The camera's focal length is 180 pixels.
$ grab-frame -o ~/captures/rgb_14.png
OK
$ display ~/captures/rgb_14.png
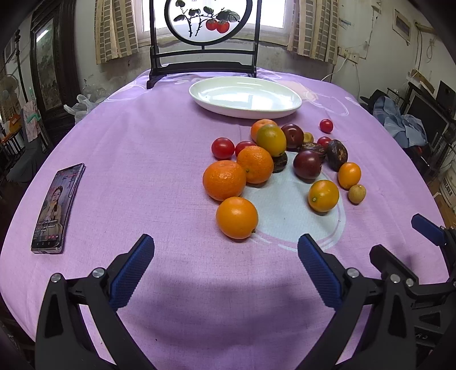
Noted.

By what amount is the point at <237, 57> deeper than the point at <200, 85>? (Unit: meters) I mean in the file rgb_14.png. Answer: Approx. 0.540 m
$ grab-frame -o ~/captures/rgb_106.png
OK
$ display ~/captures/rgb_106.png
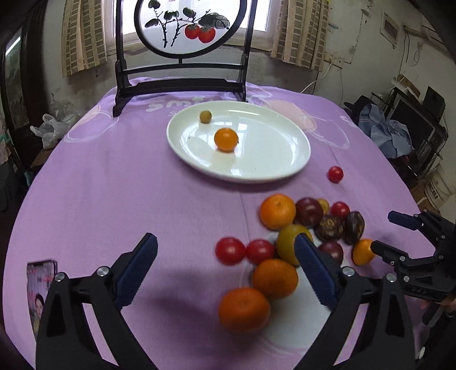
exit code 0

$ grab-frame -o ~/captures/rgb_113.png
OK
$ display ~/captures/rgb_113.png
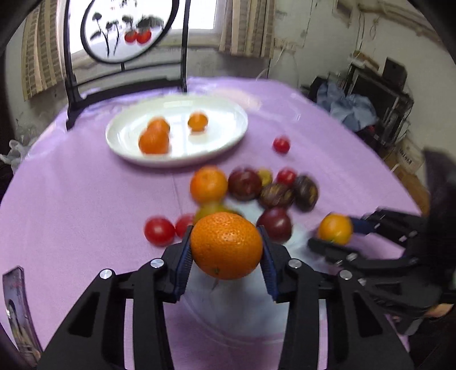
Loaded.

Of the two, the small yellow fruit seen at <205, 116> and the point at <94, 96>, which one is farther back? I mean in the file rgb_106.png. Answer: The point at <94, 96>
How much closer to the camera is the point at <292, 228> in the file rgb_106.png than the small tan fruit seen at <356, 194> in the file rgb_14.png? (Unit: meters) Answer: 0.033 m
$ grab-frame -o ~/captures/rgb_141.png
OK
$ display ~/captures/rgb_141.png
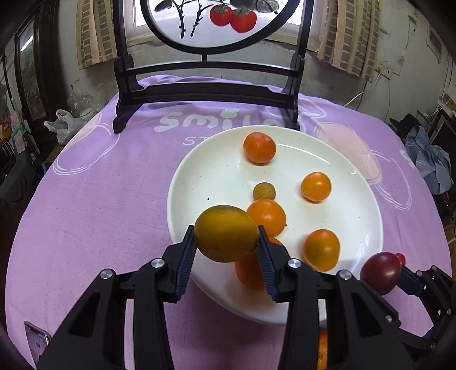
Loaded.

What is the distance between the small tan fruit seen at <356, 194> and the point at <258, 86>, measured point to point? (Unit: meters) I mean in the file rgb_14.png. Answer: Approx. 0.384 m
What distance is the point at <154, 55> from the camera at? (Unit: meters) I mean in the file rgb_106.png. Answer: Approx. 0.755 m
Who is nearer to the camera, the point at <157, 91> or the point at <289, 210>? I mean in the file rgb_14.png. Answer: The point at <289, 210>
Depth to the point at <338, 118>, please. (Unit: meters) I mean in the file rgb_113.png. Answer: Approx. 0.833 m
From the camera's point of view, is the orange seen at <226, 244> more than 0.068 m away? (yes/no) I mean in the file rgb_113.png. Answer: Yes
